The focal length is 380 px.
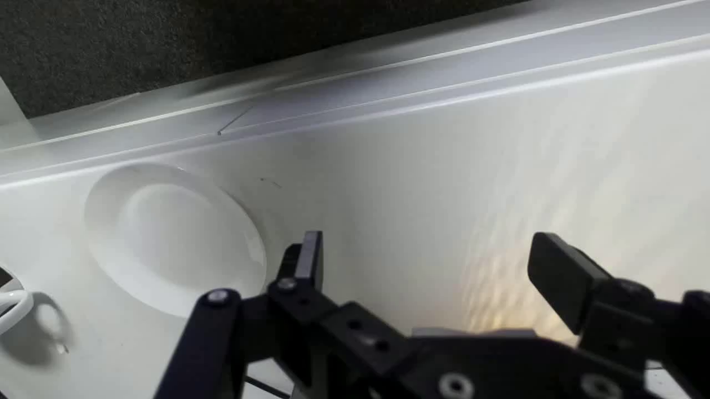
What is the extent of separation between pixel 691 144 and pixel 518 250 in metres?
0.146

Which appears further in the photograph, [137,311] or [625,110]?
[137,311]

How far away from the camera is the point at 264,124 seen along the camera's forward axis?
333 millimetres

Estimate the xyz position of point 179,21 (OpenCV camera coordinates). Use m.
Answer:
(-0.518, -0.542, 1.160)

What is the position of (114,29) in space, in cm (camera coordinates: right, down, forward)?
(-74.1, -53.7, 120.0)

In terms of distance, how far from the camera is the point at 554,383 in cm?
7.4

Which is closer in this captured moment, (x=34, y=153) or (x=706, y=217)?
(x=706, y=217)

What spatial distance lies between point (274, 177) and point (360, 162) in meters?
0.081

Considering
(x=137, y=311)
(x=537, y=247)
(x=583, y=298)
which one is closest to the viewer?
(x=583, y=298)

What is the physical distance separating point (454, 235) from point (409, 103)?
0.421ft

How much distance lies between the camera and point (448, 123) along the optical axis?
0.980 feet

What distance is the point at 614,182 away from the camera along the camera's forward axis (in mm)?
302

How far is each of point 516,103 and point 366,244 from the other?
0.178 m

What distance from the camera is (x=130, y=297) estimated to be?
0.451 meters

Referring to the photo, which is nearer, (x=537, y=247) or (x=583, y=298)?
(x=583, y=298)

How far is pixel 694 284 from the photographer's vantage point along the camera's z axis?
0.337 meters

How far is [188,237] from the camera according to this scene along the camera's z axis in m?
0.389

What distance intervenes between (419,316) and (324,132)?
22.0 cm

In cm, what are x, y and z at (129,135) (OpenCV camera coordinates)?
(-25.4, -7.4, 44.0)

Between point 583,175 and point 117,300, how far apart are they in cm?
51.0

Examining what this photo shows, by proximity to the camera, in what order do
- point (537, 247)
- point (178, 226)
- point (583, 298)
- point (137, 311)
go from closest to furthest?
point (583, 298), point (537, 247), point (178, 226), point (137, 311)

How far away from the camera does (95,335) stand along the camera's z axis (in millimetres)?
498

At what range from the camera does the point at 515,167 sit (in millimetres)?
308
